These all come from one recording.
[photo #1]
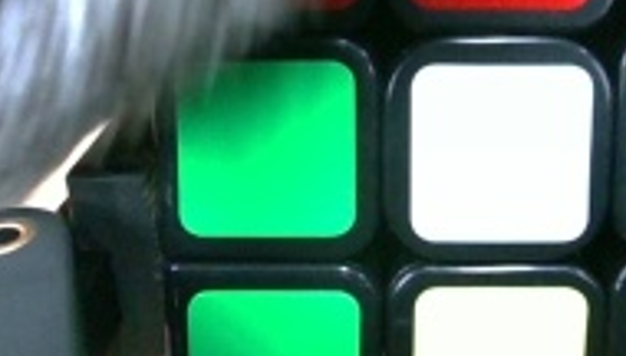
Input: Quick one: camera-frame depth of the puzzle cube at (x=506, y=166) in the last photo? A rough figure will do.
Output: ~0.07 metres
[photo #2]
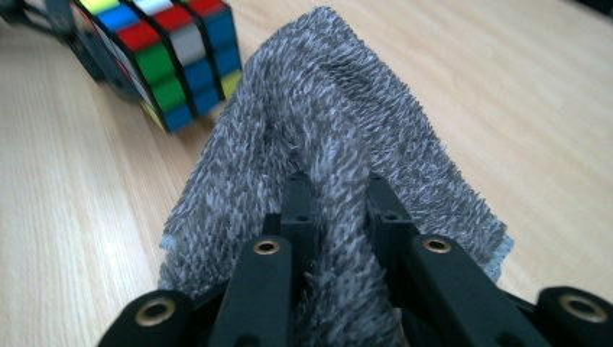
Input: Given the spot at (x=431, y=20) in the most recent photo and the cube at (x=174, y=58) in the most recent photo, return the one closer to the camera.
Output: The cube at (x=174, y=58) in the most recent photo
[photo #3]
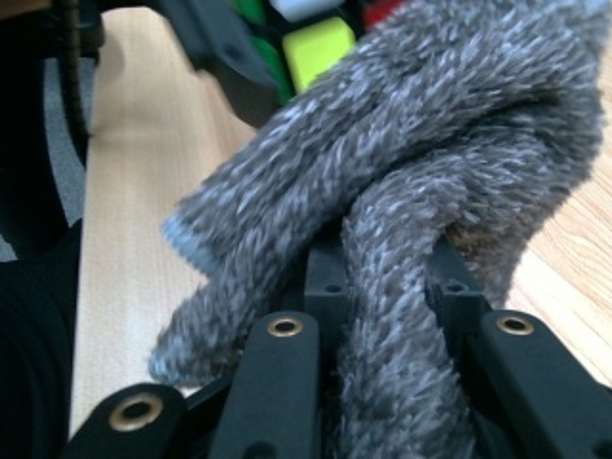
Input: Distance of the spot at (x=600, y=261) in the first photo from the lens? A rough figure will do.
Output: ~0.08 metres
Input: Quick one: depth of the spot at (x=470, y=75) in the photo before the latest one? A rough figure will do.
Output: ~0.28 metres
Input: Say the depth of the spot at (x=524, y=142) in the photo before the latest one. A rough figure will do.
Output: ~0.24 metres
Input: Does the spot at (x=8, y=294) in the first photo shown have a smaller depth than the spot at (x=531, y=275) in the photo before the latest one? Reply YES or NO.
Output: YES
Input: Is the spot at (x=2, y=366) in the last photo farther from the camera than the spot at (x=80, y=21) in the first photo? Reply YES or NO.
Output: YES
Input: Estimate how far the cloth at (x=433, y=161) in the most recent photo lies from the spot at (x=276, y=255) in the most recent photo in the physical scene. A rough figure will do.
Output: ~0.04 metres
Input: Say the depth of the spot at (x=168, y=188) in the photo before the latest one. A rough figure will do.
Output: ~0.19 metres
